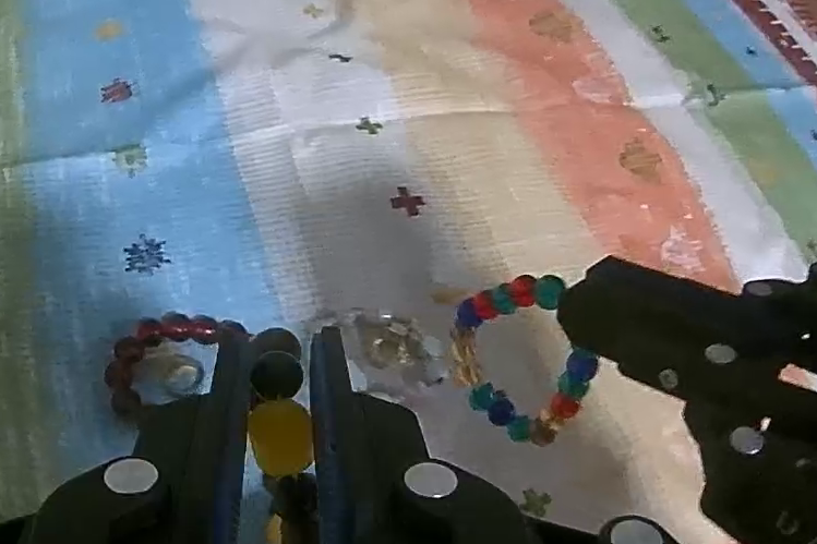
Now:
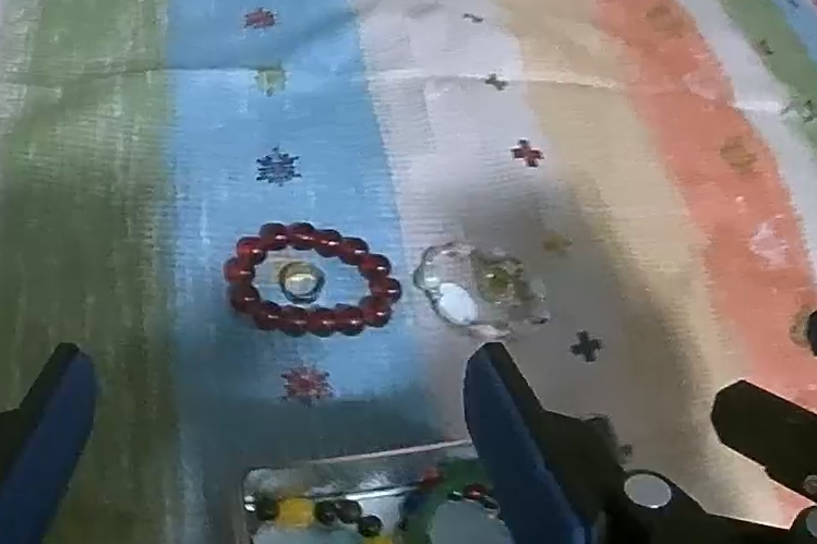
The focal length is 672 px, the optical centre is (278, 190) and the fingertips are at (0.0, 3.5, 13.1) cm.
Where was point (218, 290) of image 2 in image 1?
[99, 397]
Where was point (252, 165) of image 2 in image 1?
[120, 256]
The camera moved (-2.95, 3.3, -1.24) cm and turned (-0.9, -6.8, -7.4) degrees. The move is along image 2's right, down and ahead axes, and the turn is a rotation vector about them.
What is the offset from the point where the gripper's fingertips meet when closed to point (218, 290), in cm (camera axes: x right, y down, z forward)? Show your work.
Same point in image 1: (99, 397)
Lens distortion: too large to triangulate
Depth ≈ 30.2 cm
Right of the camera = (x - centre x) * depth / focal length = (218 - 278) * 30.2 / 672 = -2.7 cm
Down from the camera = (y - centre y) * depth / focal length = (290 - 190) * 30.2 / 672 = 4.5 cm
Offset = (right, down, depth) - fingertips = (-2.7, 4.5, 30.2) - (0.0, 3.5, 13.1) = (-2.7, 1.0, 17.1) cm
Would closing now pinch that exact spot? no
